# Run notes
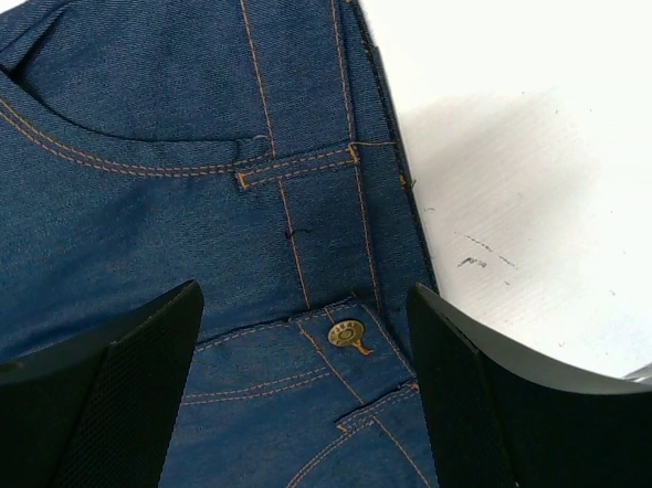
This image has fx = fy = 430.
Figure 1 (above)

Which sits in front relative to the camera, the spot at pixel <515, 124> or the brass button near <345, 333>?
spot at pixel <515, 124>
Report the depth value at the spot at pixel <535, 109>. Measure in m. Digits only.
0.201
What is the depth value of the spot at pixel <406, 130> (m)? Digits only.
0.207
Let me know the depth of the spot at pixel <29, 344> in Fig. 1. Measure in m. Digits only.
0.260
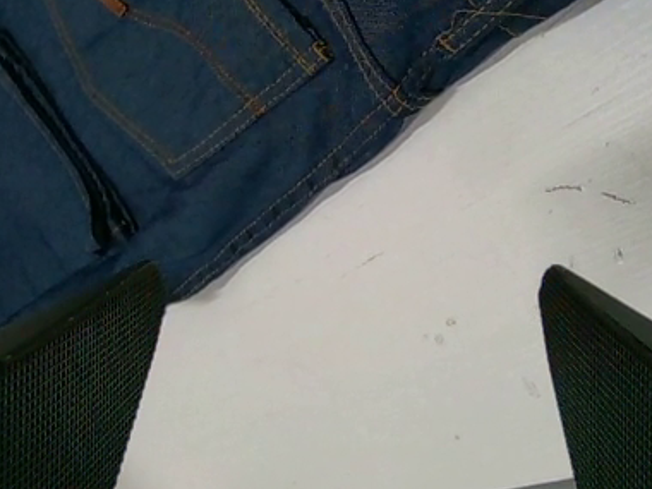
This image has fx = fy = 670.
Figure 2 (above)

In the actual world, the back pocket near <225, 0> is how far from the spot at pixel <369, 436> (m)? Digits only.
0.279
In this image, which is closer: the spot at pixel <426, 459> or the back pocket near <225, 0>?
back pocket near <225, 0>
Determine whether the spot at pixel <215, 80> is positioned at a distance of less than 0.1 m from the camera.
nope
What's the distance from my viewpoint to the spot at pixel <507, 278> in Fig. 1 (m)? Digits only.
0.239
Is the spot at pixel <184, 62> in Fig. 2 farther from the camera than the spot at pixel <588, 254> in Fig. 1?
yep
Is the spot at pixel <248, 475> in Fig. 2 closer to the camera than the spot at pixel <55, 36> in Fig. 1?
nope
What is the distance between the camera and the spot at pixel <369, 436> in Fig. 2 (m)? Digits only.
0.436
